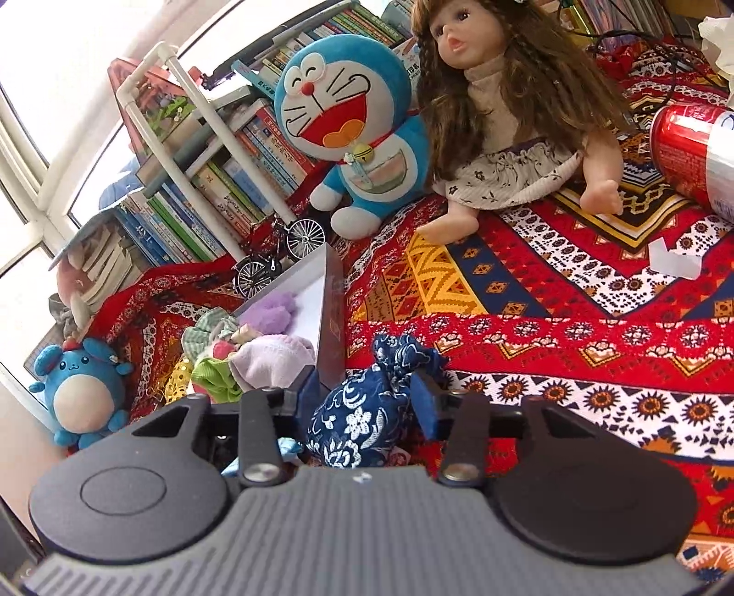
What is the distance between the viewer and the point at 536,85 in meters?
0.193

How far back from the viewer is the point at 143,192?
510mm

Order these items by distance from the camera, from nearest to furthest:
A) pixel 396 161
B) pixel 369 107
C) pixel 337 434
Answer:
pixel 337 434 < pixel 369 107 < pixel 396 161

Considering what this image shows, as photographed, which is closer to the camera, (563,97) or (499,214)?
(563,97)

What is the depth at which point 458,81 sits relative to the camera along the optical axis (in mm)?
266

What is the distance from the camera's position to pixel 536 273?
0.209m

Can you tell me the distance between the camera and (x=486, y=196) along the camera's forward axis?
0.276 metres

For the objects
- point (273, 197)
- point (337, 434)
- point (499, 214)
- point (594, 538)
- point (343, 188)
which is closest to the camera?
point (594, 538)

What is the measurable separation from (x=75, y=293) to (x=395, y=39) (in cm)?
80.6

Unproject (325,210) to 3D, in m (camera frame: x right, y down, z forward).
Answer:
(-0.052, -0.114, 0.463)

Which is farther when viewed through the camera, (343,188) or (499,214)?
(343,188)

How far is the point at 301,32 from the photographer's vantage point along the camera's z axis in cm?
43.4

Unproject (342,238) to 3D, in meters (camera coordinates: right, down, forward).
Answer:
(-0.030, -0.079, 0.497)

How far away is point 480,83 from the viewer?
0.803 feet

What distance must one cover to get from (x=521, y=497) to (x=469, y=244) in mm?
254

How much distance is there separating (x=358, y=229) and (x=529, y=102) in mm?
270

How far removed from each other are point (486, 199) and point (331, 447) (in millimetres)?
231

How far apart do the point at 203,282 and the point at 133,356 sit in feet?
0.870

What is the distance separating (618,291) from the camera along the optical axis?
0.153 meters

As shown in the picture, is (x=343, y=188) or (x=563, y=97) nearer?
(x=563, y=97)

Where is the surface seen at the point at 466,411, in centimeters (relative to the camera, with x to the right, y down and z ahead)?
(2.7, 3.1, 8.2)

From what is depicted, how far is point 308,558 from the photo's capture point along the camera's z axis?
3.6 centimetres

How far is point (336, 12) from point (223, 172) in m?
0.337
